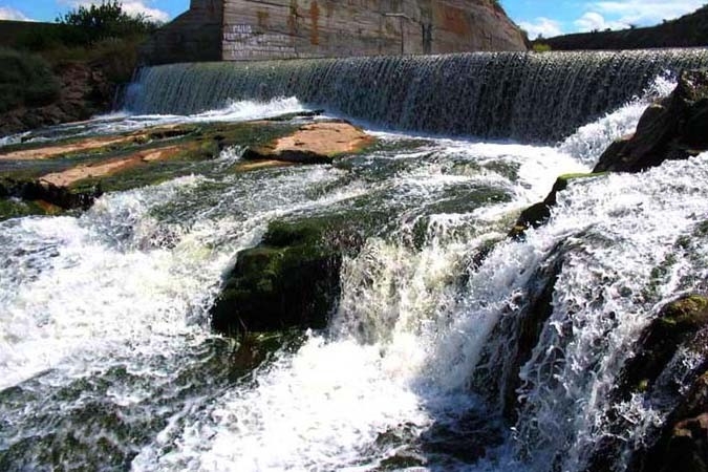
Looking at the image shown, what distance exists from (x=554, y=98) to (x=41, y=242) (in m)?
6.82

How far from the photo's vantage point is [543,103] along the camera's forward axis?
10.5 metres

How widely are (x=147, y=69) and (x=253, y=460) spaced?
49.7 ft

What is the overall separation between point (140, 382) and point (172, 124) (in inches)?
324

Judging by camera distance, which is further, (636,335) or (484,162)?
(484,162)

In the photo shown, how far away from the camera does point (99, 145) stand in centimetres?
1054

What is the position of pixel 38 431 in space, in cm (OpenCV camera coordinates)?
(-174, 108, 423)

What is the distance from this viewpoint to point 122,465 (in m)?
3.97

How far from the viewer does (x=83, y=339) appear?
5.33 metres

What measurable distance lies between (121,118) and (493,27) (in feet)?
41.9

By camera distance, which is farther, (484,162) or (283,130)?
(283,130)

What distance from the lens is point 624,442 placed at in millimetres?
3041

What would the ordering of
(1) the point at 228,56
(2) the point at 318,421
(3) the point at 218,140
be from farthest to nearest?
(1) the point at 228,56 → (3) the point at 218,140 → (2) the point at 318,421

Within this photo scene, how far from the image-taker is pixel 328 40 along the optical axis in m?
18.7

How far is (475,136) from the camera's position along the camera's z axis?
37.5 feet

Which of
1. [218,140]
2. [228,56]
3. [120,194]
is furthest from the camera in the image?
[228,56]

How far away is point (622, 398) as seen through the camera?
3.21m

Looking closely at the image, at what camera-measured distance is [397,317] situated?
17.2 ft

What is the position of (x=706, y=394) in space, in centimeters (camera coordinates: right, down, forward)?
(129, 58, 280)

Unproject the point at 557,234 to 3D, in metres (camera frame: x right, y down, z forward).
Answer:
(1.22, -0.01, 4.62)

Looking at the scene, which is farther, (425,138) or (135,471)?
(425,138)

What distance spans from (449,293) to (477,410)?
1.09 m

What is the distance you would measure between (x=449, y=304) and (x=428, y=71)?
25.9 ft
